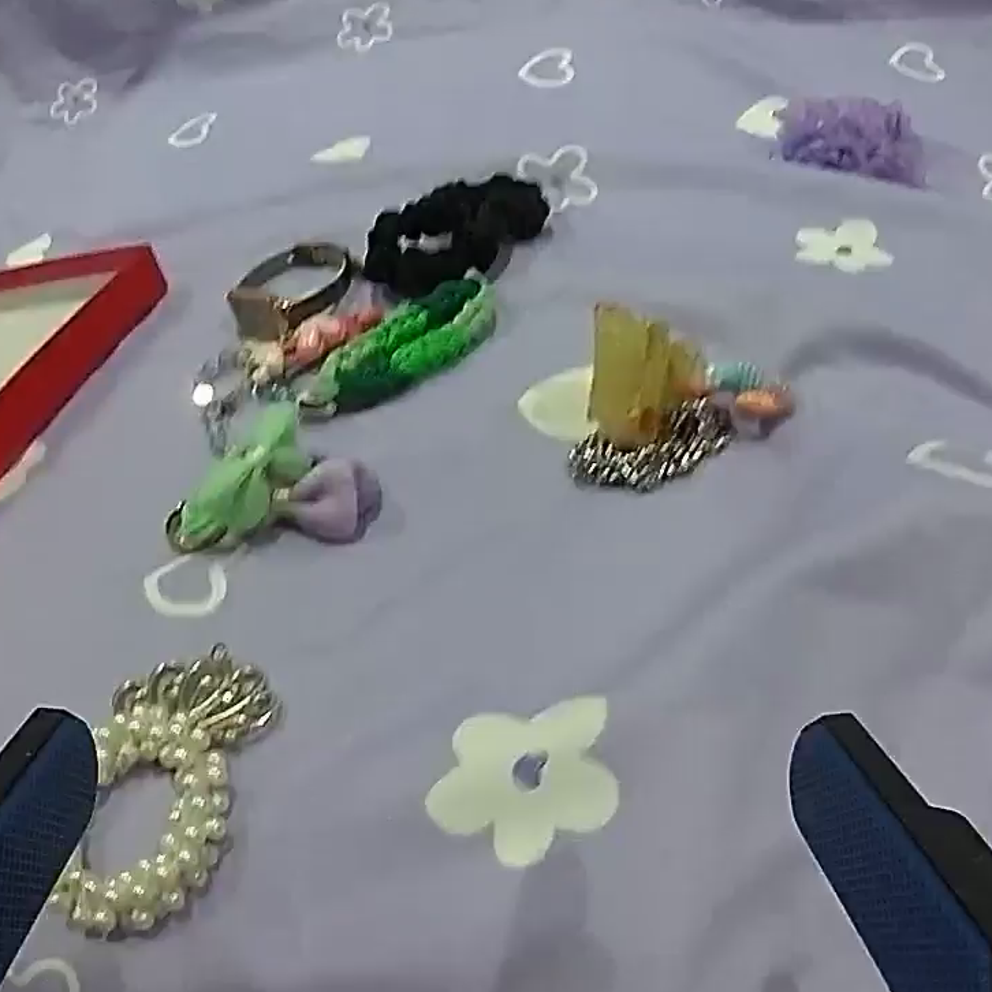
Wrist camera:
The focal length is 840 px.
1. Find the distance between the lilac bow at pixel <332, 502> and the camera.
about 0.269 m
2. The black scrunchie at pixel <499, 212>: how long?
about 0.085 m
3. Compute the depth of the black scrunchie at pixel <499, 212> in camera coordinates.
about 0.356 m
4. What's the minimum gripper opening that fits around the lilac bow at pixel <332, 502>?
about 0.030 m
5. Distance of the black scrunchie at pixel <499, 212> relative to the lilac bow at pixel <332, 502>?
about 0.163 m
